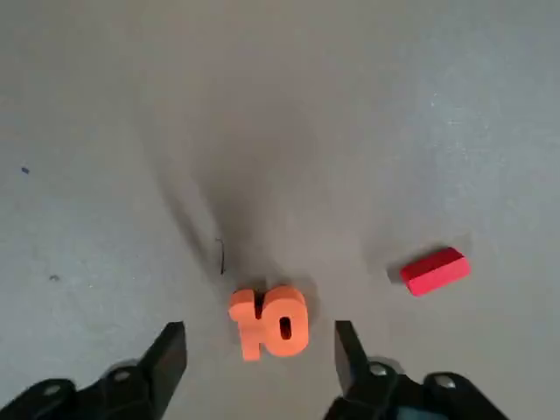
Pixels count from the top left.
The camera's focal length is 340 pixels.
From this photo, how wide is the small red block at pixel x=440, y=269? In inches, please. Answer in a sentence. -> A grasp on the small red block at pixel x=440, y=269 requires a jaw opening of about 0.7 in.
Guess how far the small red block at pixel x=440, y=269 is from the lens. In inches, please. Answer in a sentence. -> From the lens, the small red block at pixel x=440, y=269 is about 6.8 in away.
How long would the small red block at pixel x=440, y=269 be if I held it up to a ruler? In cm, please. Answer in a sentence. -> The estimate for the length of the small red block at pixel x=440, y=269 is 3.3 cm.
